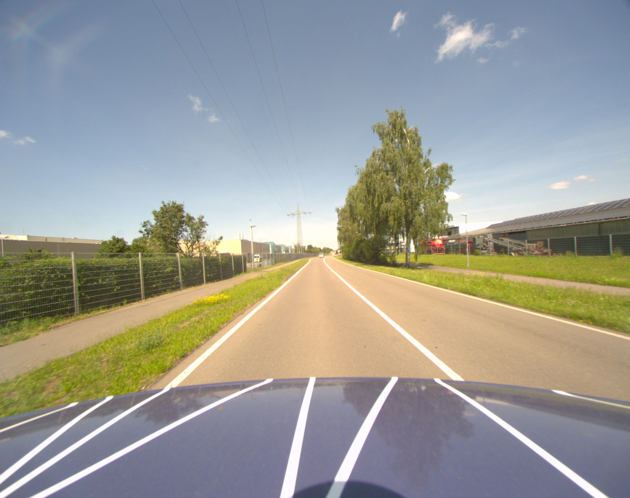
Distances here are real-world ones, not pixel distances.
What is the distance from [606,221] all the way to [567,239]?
4.28 metres

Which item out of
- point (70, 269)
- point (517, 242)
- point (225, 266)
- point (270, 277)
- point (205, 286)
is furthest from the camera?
point (517, 242)

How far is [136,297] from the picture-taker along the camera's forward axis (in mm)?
10160

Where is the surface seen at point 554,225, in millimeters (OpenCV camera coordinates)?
(27639, -2702, 28333)

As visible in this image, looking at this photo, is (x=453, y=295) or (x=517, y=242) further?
(x=517, y=242)

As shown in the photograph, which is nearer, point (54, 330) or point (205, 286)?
point (54, 330)

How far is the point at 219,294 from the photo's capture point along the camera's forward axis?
35.7 feet

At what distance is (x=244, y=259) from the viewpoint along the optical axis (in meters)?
22.4

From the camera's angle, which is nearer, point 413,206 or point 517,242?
point 413,206

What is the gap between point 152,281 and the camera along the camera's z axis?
11090 mm

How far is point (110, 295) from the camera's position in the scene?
8.95 meters

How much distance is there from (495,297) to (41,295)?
1368 centimetres

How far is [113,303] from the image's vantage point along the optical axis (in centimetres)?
921

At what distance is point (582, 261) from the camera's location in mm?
19041

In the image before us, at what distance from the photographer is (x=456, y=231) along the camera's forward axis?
200ft

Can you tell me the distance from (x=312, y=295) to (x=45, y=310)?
322 inches

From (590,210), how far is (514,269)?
94.0 ft

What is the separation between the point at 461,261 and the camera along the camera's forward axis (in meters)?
28.2

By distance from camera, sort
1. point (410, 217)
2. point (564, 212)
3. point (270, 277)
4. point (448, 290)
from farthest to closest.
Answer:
point (564, 212), point (410, 217), point (270, 277), point (448, 290)

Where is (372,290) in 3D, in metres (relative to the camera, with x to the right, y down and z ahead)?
(2.54, 1.85, 10.79)

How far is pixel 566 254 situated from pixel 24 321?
3986 cm

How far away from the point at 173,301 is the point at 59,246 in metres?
95.6

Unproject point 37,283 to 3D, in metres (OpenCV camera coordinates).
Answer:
(-7.89, 0.98, 6.80)
